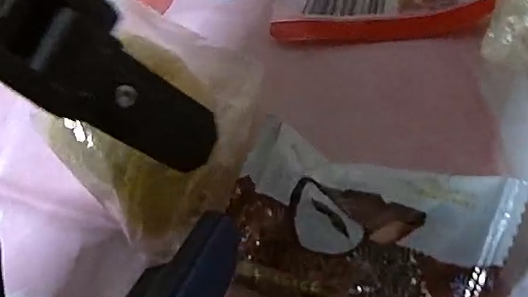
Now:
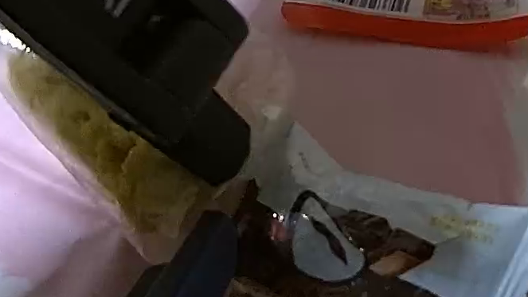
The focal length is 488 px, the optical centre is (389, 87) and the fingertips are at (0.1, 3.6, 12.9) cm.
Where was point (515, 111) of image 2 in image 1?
[488, 83]
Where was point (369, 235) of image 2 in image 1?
[366, 209]
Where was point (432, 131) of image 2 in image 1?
[413, 114]
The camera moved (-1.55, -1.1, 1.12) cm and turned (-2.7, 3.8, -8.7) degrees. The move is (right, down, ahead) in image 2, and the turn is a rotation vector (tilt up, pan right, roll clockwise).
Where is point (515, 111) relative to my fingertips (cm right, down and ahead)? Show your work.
Same point in image 1: (488, 83)
Lens distortion: small
Corrected for the turn = (488, 83) rotated by (2.7, -3.8, 8.7) degrees = (456, 73)
Disparity in x = 456 - 515 = -59 px
Pixels from centre = 456 - 389 = 67 px
Depth = (focal length · move right - pixels from centre · move ahead) / disparity = (488 · (-1.55) - 67 · 1.12) / (-59) = (-756.4 - 75.04) / (-59) = -831.44 / (-59) = 14.1 cm
Right of the camera = (x - centre x) · depth / focal length = (515 - 389) · 14.1 / 488 = 3.6 cm
Down from the camera = (y - centre y) · depth / focal length = (111 - 87) · 14.1 / 488 = 0.7 cm
Offset = (right, down, depth) - fingertips = (3.6, 0.7, 14.1) - (0.1, 3.6, 12.9) = (3.5, -2.9, 1.2) cm
Would closing now pinch that exact spot? no
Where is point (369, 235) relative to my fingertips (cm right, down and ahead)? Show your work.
Same point in image 1: (366, 209)
Lens distortion: small
Corrected for the turn = (366, 209) rotated by (2.7, -3.8, 8.7) degrees = (318, 178)
Disparity in y = 178 - 235 = -57 px
Pixels from centre = 178 - 87 = 91 px
Depth = (focal length · move down - pixels from centre · move ahead) / disparity = (488 · (-1.1) - 91 · 1.12) / (-57) = (-536.8 - 101.92) / (-57) = -638.72 / (-57) = 11.2 cm
Right of the camera = (x - centre x) · depth / focal length = (369 - 389) · 11.2 / 488 = -0.5 cm
Down from the camera = (y - centre y) · depth / focal length = (235 - 87) · 11.2 / 488 = 3.4 cm
Offset = (right, down, depth) - fingertips = (-0.5, 3.4, 11.2) - (0.1, 3.6, 12.9) = (-0.6, -0.2, -1.7) cm
Would closing now pinch that exact spot? yes
